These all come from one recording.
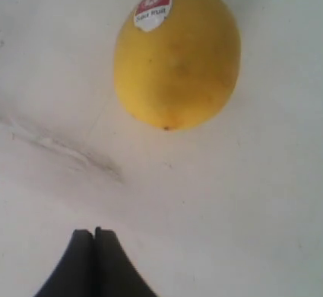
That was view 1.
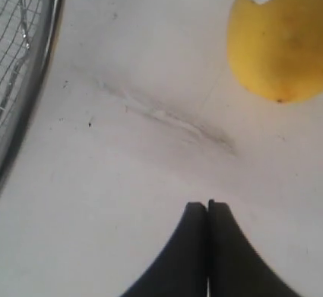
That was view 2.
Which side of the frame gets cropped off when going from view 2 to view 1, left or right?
left
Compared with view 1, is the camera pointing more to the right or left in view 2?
left
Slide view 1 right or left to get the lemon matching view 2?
right
